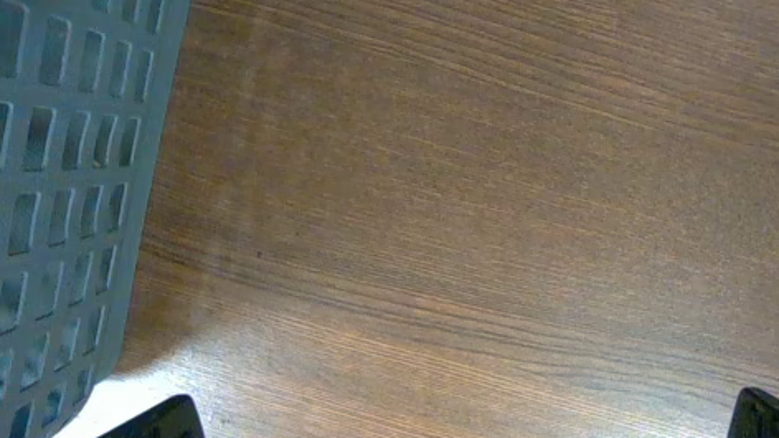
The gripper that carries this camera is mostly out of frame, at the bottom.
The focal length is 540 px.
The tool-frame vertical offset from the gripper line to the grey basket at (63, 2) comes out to 6.1 centimeters up.
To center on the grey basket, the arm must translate left.
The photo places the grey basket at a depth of 22.1 centimeters.
